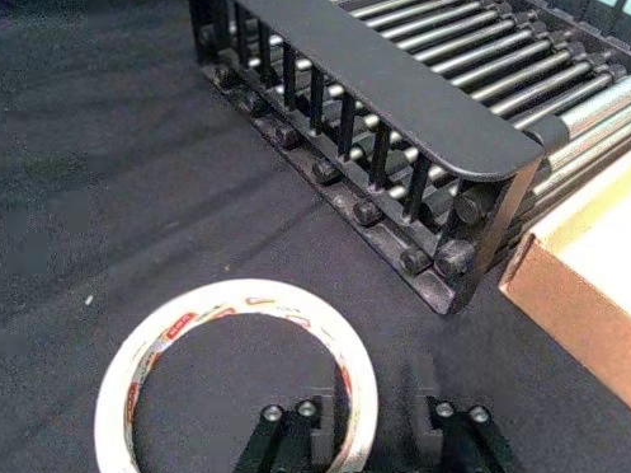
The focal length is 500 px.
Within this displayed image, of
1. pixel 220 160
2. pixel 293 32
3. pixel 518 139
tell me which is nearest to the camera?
pixel 518 139

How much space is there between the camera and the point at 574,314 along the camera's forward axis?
0.180m

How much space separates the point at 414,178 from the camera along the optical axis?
0.190 metres

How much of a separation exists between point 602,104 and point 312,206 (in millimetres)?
130

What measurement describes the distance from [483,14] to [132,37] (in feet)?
0.801

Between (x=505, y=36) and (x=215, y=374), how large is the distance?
302 millimetres

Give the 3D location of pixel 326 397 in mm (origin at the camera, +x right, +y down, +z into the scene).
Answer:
(4, 52, 163)

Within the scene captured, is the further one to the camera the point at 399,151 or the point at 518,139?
the point at 399,151

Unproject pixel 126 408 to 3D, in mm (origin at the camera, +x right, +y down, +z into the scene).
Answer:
(-62, 57, 171)

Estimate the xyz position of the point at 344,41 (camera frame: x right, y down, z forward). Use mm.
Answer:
(10, -68, 173)

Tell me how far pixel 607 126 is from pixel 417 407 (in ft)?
0.436

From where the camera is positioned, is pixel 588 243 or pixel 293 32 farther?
pixel 588 243

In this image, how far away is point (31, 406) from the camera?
0.178m

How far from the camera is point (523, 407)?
179 millimetres

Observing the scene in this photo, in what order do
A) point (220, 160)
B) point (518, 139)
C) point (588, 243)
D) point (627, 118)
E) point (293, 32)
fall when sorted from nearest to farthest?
point (518, 139) < point (293, 32) < point (627, 118) < point (588, 243) < point (220, 160)

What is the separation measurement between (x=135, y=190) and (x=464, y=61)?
0.208 metres

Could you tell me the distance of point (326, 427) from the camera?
0.155 meters

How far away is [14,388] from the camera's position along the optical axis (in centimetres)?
18.3

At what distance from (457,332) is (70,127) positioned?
224 millimetres

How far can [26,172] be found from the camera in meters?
0.252

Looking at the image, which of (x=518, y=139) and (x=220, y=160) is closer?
(x=518, y=139)

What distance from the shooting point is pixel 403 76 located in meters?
0.159

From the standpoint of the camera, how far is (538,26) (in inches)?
13.21
